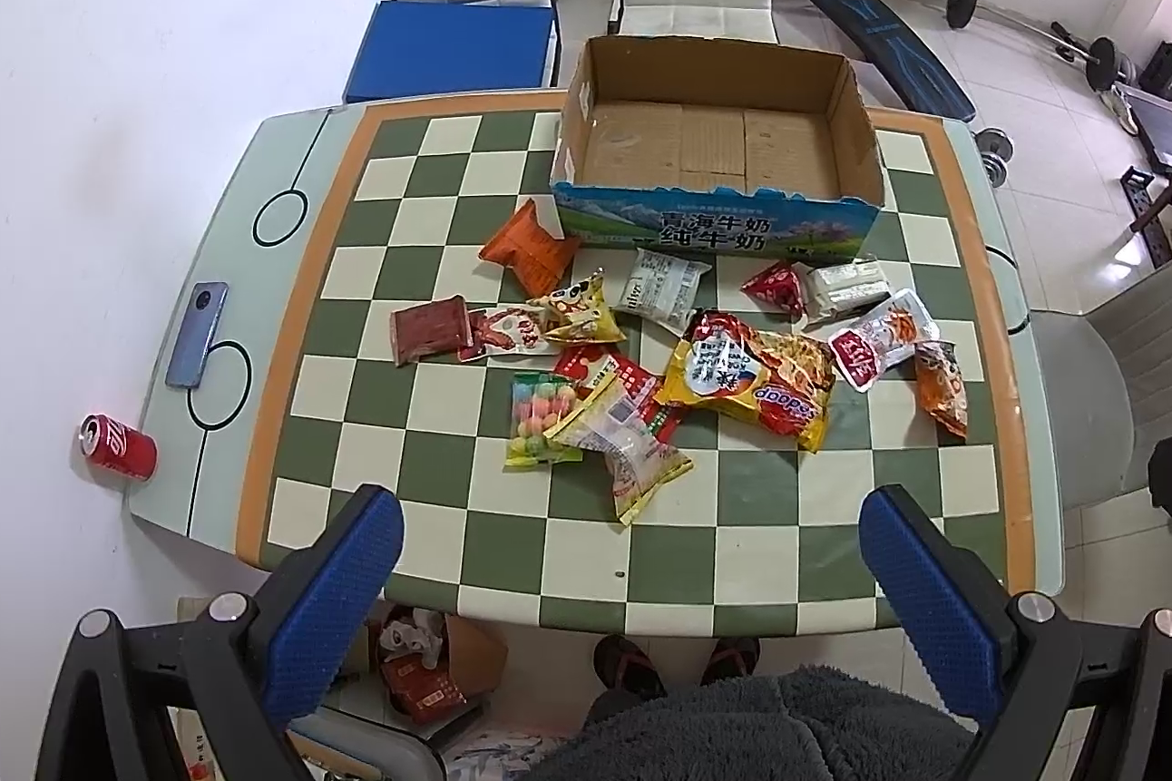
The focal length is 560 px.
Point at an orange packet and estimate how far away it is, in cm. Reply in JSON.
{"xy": [531, 245], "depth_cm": 61.4}
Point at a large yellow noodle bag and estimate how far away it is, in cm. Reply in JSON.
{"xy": [753, 381], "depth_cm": 53.6}
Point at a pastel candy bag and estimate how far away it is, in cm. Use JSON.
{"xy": [540, 422], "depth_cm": 53.9}
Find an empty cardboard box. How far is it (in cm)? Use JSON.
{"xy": [717, 136], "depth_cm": 71.0}
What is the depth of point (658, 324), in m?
0.610
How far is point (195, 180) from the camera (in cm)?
65.1
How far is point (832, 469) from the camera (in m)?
0.536
